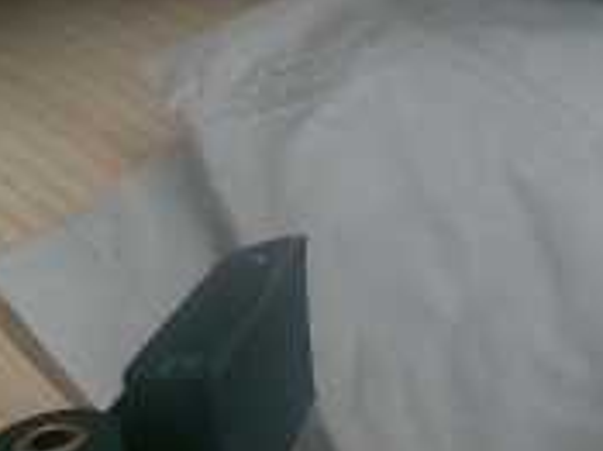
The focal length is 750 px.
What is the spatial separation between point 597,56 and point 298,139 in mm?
73

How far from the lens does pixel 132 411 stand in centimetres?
6.9

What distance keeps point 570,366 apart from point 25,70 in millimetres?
144

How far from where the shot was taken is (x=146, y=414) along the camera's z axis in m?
0.07

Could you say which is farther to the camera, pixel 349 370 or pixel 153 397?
pixel 349 370

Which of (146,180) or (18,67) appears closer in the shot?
(146,180)

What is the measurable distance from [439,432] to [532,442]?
0.061 feet

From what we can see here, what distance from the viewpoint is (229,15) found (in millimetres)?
200

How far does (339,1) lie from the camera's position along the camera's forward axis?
18.1cm

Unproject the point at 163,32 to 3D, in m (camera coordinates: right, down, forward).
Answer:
(-0.032, -0.048, 0.197)

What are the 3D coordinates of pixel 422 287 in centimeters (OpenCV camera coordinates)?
(2.0, 1.0, 12.0)

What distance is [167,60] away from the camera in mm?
181

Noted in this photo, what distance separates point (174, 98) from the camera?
0.17 m

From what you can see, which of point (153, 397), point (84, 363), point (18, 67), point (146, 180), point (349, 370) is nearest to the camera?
point (153, 397)

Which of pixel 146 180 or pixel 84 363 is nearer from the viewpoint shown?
pixel 84 363

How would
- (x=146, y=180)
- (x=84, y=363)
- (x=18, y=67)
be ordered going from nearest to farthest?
(x=84, y=363), (x=146, y=180), (x=18, y=67)

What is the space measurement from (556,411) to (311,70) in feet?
0.31

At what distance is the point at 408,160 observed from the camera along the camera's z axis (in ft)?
0.48

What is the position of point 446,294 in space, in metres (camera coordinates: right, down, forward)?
(0.023, 0.011, 0.118)

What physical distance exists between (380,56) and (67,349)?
0.09 metres

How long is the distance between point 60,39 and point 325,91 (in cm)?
7.3

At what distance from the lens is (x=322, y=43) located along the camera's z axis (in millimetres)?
176

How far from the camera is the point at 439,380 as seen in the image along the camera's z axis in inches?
4.18
